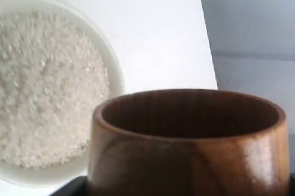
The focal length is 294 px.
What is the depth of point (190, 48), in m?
0.42
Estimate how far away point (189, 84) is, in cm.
43.2
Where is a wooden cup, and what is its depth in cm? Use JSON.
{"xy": [189, 179], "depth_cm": 7.6}
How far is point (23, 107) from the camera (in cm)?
20.5
